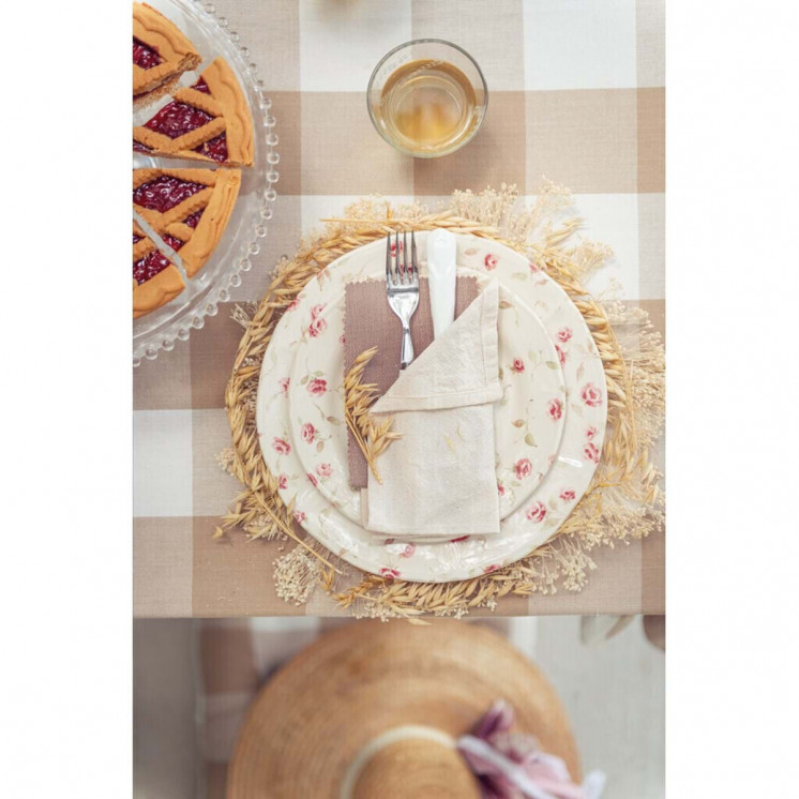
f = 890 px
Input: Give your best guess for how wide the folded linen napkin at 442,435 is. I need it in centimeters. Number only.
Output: 9.7
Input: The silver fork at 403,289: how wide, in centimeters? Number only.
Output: 2.5
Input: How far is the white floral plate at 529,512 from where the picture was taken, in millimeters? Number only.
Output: 686
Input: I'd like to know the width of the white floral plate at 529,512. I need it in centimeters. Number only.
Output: 26.7
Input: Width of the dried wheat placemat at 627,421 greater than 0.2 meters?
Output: Yes
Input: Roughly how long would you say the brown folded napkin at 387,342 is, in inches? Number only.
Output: 6.6
